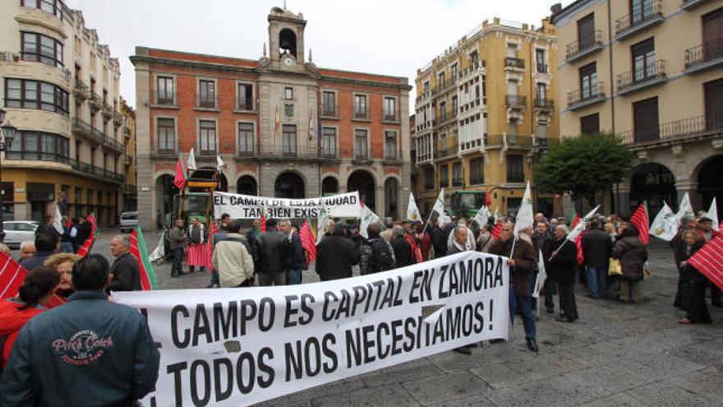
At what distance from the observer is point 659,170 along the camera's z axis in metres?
22.0

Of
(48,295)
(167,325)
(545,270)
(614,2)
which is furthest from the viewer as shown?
(614,2)

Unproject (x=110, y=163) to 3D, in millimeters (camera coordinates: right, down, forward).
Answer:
(-25738, -4128, 39875)

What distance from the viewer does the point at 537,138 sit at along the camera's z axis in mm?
35562

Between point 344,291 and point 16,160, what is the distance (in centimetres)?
3210

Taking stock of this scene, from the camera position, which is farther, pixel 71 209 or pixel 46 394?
pixel 71 209

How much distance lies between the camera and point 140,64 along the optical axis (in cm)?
3020

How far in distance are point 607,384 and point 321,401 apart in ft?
9.96

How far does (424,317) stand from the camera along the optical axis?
14.6 feet

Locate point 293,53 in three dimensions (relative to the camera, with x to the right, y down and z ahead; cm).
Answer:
(-625, -1387, 3588)

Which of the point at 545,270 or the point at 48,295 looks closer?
the point at 48,295

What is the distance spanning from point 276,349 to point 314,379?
0.50m

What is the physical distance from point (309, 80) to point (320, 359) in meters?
33.8

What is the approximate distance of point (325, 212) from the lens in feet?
37.0

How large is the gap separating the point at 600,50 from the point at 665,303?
20.9m

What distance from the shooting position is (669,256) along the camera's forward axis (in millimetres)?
13406

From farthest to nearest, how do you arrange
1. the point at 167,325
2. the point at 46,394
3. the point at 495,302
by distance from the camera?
the point at 495,302 > the point at 167,325 > the point at 46,394

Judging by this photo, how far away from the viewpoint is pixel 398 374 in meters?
4.47

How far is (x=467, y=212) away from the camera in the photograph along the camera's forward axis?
28.4 meters

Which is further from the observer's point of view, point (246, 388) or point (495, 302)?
point (495, 302)

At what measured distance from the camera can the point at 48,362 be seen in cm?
202

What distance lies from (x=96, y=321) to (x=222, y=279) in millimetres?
3877

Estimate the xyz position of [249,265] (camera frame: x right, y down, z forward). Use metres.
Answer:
(-1.75, 0.97, 6.06)
